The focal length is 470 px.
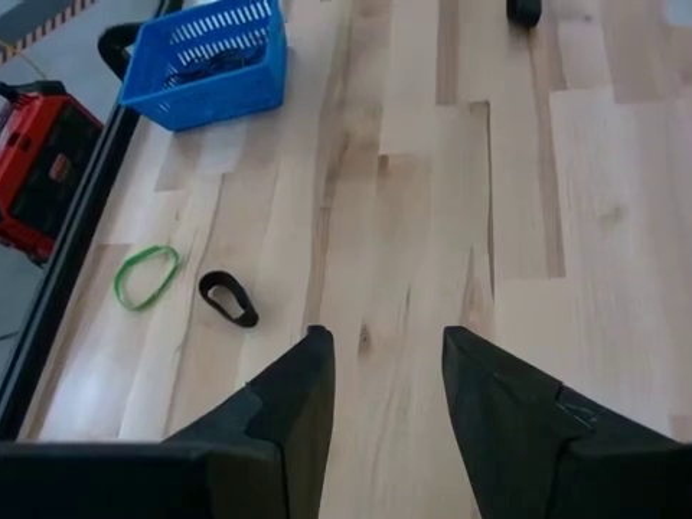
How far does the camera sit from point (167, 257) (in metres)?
0.40

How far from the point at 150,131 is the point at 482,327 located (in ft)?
1.26

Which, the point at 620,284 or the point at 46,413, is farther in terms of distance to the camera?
the point at 46,413

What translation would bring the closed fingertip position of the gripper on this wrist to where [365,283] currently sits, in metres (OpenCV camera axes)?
(0.003, -0.003, 0.223)

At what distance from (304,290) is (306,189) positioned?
9.1 cm

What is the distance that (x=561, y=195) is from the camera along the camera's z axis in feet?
1.04

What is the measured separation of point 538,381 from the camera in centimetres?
7.6

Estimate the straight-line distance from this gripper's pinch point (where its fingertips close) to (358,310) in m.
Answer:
0.22

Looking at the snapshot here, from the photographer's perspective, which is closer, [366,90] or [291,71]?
[366,90]

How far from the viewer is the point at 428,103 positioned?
388 mm

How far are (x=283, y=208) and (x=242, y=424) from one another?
1.089ft

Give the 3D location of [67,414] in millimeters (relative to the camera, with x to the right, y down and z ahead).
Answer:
(-217, 120, 359)

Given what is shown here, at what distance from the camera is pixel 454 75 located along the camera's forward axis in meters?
0.39

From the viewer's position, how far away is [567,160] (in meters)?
0.33

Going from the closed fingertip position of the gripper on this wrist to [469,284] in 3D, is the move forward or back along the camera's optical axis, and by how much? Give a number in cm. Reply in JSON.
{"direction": "forward", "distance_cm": 19.9}

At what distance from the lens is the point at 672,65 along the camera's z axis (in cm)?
33.4

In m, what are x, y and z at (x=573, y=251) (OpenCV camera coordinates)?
(0.145, -0.005, 0.297)

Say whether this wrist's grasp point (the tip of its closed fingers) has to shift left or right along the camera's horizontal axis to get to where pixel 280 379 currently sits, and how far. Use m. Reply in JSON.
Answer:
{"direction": "left", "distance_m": 0.021}

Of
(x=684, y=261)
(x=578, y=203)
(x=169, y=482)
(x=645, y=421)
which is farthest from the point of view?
(x=578, y=203)

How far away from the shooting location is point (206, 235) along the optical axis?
396 mm

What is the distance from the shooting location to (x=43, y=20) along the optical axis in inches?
100.85

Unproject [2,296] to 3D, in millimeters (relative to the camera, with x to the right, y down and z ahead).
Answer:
(-1266, 135, 1704)

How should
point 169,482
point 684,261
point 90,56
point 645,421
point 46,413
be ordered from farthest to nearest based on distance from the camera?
point 90,56 > point 46,413 > point 684,261 > point 645,421 > point 169,482

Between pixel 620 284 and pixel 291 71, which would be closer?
pixel 620 284

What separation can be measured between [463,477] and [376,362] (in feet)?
0.28

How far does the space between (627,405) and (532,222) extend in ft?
0.41

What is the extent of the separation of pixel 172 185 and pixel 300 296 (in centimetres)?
18.7
